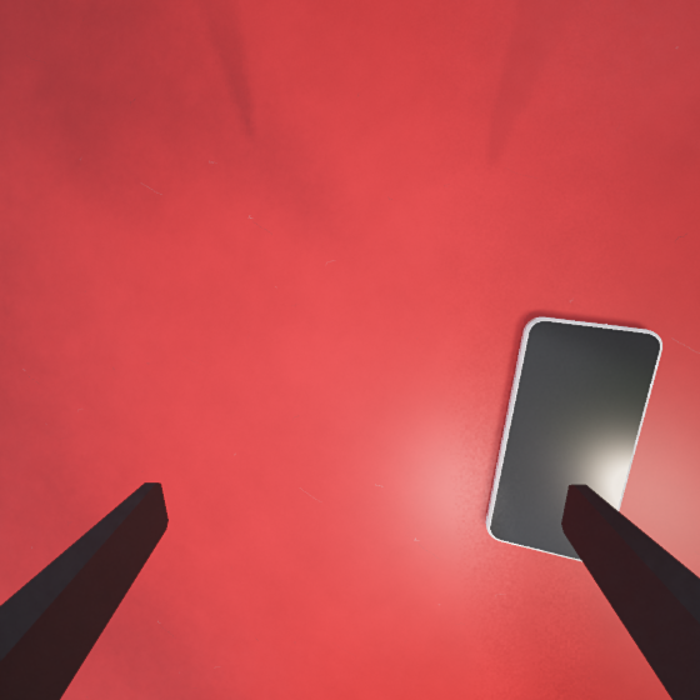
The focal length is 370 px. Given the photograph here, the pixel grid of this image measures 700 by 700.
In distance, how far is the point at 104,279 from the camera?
303mm

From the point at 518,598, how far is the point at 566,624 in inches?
1.38

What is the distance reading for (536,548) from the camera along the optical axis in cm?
24.3

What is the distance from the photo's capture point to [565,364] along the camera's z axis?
0.22 m

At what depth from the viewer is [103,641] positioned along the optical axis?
366 mm

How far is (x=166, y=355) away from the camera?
11.79 inches

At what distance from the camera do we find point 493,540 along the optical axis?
258mm

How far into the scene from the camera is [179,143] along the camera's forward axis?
270mm

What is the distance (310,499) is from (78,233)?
0.948 feet

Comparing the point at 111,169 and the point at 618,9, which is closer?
the point at 618,9

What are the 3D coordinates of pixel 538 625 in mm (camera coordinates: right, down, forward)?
(133, 195, 259)

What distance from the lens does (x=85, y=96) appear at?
28.3 centimetres

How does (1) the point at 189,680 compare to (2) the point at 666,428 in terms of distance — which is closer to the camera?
(2) the point at 666,428

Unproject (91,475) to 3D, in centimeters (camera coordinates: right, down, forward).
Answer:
(-23.8, 11.6, 33.8)

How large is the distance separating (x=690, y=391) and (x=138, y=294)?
0.39 meters

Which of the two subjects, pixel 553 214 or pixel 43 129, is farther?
pixel 43 129

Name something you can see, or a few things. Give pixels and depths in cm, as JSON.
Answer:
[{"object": "phone", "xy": [569, 425], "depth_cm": 22.8}]

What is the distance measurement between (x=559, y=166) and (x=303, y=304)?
0.18 metres
